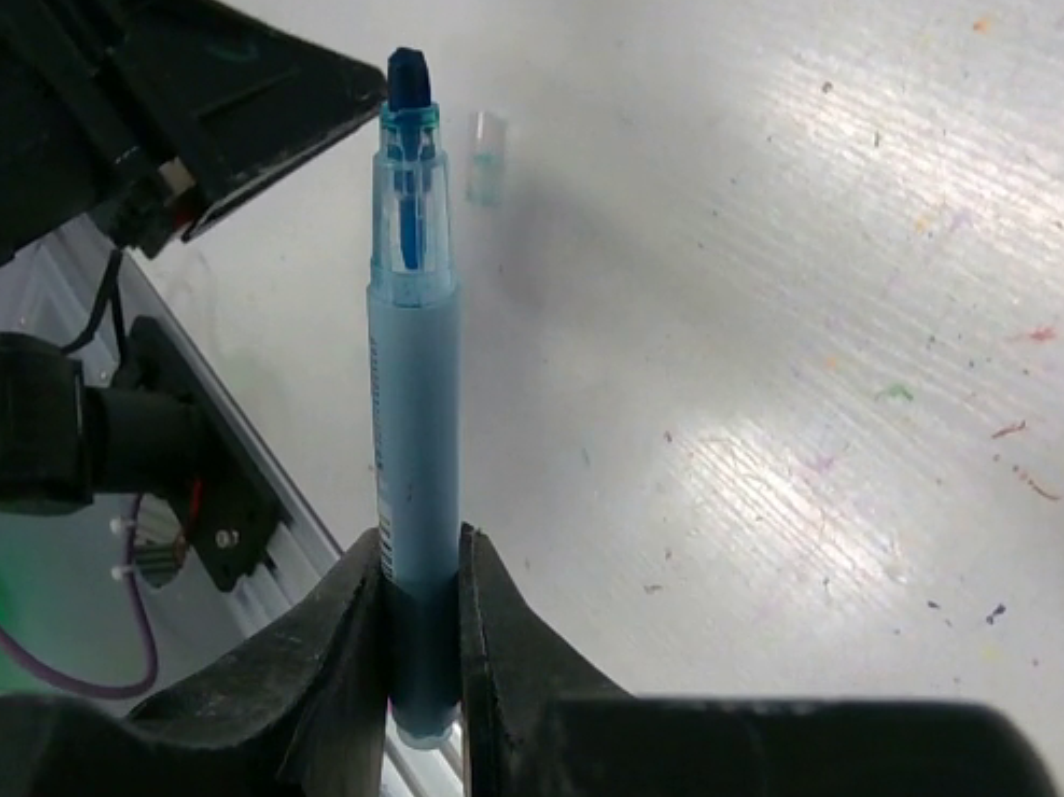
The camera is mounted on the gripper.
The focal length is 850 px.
Report the depth value at the blue pen seen at x=412, y=287.
9.3 cm

The blue pen seen at x=412, y=287 — how wide is it in reality?
1.0 cm

